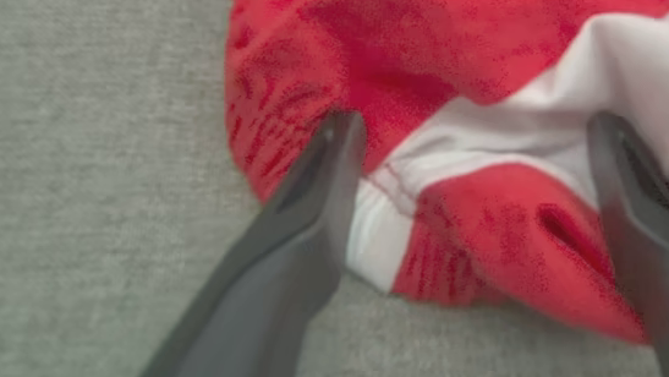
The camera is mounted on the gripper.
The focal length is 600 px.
The spot at pixel (x=366, y=280) is at a depth of 11 cm.
Measured in 3D, the distance from the spot at pixel (x=188, y=23) to the spot at pixel (x=87, y=253) is 5 cm.
The estimated depth of the spot at pixel (x=188, y=23) from the camera is 14 cm.
Seen from the camera, the spot at pixel (x=87, y=253) lies at a depth of 11 cm.
Measured in 3D, the distance from the spot at pixel (x=564, y=44) to the spot at pixel (x=366, y=280) is 5 cm.
